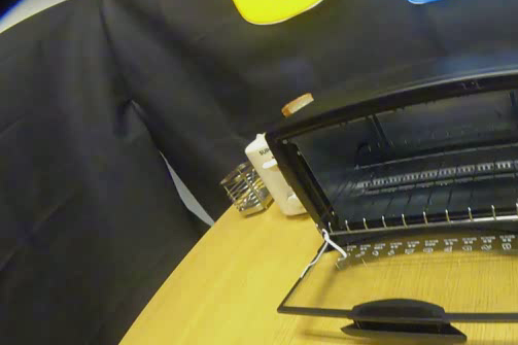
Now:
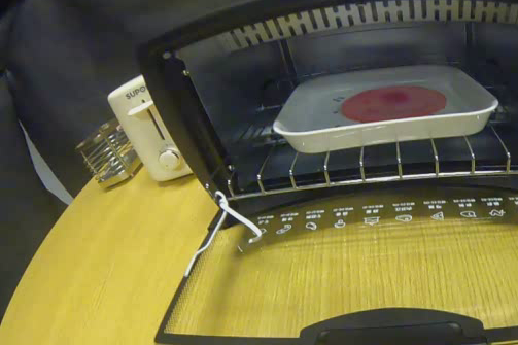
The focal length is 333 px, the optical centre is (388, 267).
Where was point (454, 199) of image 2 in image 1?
[481, 237]
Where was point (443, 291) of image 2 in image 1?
[450, 298]
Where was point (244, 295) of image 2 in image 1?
[336, 293]
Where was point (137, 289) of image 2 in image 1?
[268, 287]
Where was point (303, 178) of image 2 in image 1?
[374, 223]
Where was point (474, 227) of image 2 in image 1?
[487, 257]
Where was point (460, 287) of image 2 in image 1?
[462, 296]
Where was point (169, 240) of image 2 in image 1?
[293, 258]
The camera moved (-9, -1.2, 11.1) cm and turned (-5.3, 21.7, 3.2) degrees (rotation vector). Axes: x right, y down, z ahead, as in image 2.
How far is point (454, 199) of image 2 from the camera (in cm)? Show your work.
Match in image 1: (481, 237)
Lens distortion: too large to triangulate
Estimated depth ≈ 23.8 cm
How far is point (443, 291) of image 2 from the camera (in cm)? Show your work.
Match in image 1: (450, 298)
Lens distortion: small
Corrected for the turn = (450, 298) rotated by (5.3, -21.7, -3.2) degrees = (323, 267)
Disparity in x = 323 − 443 = -120 px
Pixels from centre = 323 − 388 = -65 px
Depth = (focal length × move right − pixels from centre × move ahead) / disparity = (333 × (-9) − (-65) × 11.1) / (-120) = (-2997 − (-721.5)) / (-120) = -2275.5 / (-120) = 19.0 cm
